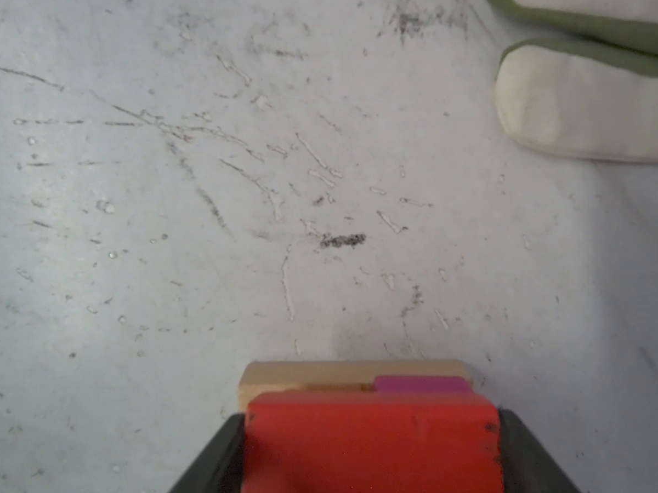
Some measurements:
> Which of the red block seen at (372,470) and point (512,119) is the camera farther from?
point (512,119)
